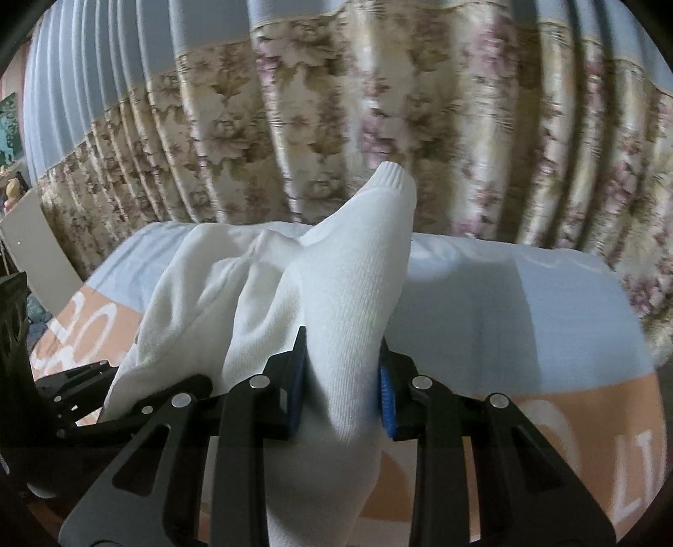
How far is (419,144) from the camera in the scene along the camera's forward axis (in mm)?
464

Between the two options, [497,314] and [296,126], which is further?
[296,126]

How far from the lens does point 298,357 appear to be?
0.325ft

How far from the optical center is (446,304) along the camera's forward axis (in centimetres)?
26.8

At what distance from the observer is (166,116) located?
518mm

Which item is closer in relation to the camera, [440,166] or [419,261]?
[419,261]

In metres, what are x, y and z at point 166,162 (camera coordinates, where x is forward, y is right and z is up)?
(0.627, -0.528, 0.331)

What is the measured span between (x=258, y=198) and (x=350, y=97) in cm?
37.4

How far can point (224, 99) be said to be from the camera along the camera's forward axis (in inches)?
19.12

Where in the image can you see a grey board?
(38, 253)

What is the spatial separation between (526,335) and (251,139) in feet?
2.30

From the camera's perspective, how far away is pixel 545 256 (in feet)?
0.98

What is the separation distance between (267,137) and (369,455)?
69.9cm

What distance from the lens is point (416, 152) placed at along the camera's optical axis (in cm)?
46.6

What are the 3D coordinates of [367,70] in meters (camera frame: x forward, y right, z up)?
(0.334, 0.051, 0.327)

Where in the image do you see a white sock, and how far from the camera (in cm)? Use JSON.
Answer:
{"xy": [349, 286], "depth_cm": 12.4}

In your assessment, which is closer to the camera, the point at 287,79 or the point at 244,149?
the point at 287,79

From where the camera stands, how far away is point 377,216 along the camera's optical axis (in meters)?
0.16

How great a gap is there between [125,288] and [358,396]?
1.551 ft
